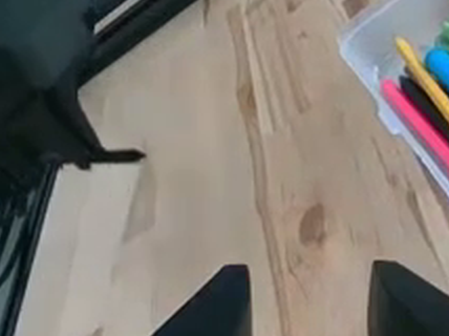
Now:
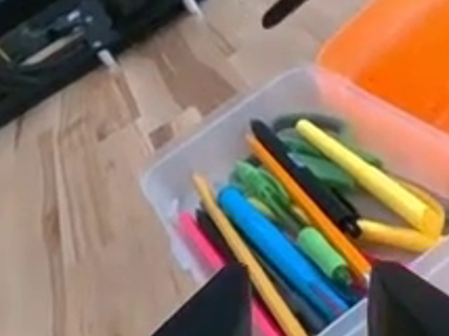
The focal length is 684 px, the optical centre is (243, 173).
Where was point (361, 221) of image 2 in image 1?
out of view
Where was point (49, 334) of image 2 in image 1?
[251, 202]
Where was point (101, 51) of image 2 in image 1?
out of view
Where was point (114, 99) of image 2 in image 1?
out of view
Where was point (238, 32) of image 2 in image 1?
out of view
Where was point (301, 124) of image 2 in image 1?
out of view
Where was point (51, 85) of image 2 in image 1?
out of view
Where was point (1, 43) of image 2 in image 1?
out of view
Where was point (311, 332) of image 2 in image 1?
out of view
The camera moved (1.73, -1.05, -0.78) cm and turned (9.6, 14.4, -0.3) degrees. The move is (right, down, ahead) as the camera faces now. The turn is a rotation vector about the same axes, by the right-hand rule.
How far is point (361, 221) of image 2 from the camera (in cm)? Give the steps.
Same point in image 1: out of view, so can't triangulate
Depth by eye ≈ 33.2 cm
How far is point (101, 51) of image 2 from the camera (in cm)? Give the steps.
Same point in image 1: out of view, so can't triangulate
Depth by eye ≈ 72.8 cm
